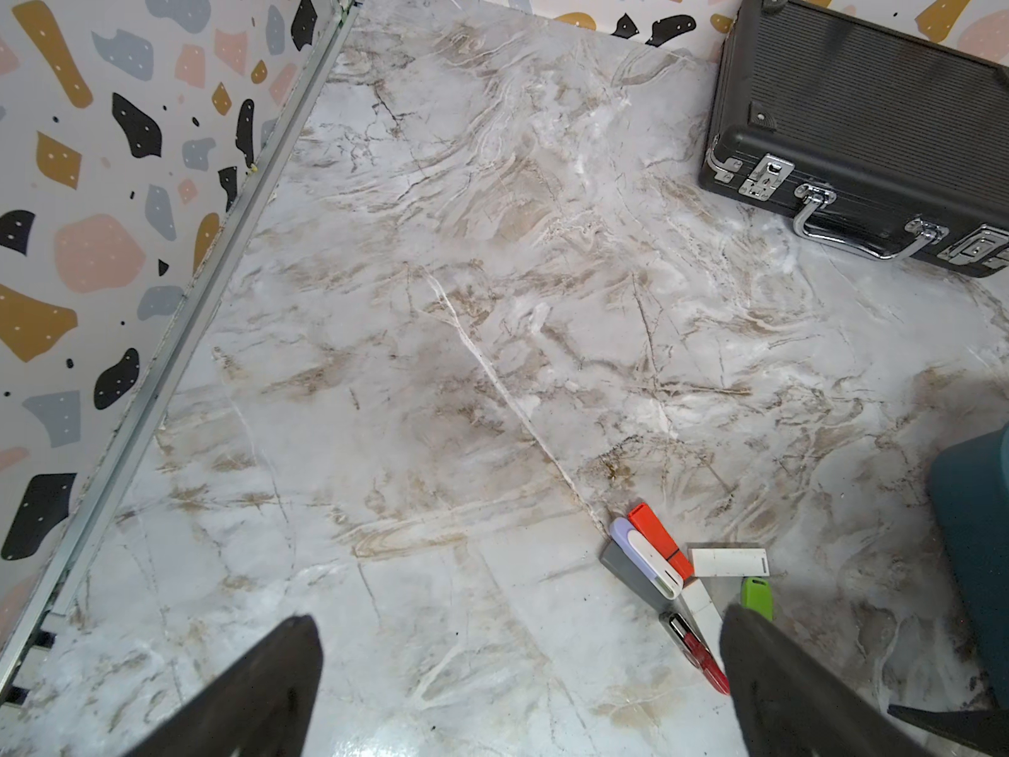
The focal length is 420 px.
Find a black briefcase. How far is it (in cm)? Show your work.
Position in the image: (875, 132)
Endpoints: (853, 252), (922, 40)
Span in pixels = √((922 − 853)² + (252 − 40)²) = 223 px
Actual span ≈ 21.1 cm
Depth = focal length × actual span ÷ span in pixels = 420 × 21.1 ÷ 223 = 39.7 cm
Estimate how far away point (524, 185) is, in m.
0.395
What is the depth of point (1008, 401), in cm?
37.5
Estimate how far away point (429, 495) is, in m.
0.302
